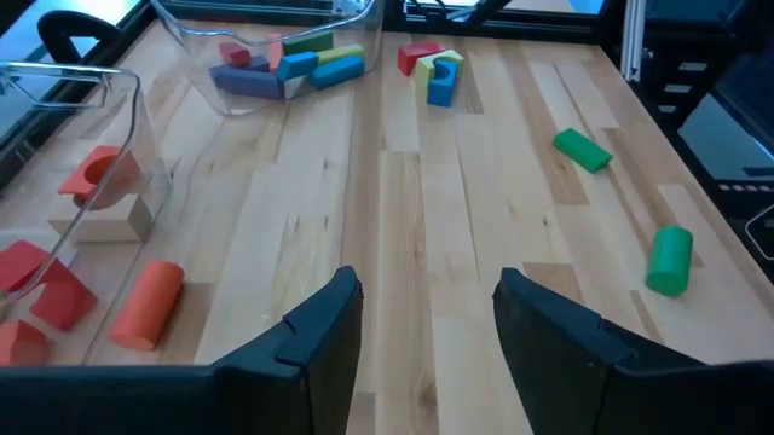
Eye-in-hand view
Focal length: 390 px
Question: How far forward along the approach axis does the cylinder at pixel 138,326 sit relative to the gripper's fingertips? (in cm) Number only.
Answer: 12.9

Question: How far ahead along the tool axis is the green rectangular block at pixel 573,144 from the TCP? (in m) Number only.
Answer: 0.357

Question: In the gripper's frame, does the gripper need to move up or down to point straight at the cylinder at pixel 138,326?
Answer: down

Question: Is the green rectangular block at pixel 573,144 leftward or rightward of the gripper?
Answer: right

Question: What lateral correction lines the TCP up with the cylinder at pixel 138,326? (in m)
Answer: 0.184 to the left

